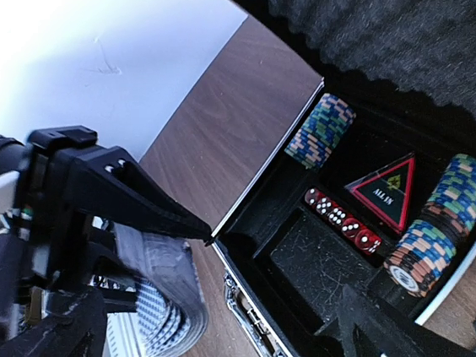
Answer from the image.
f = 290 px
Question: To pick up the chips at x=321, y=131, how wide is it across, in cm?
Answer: 3.7 cm.

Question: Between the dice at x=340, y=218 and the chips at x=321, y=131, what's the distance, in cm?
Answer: 7.8 cm.

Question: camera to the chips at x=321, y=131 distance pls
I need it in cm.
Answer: 24.3 cm.

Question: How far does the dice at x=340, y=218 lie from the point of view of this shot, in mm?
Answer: 216 mm.

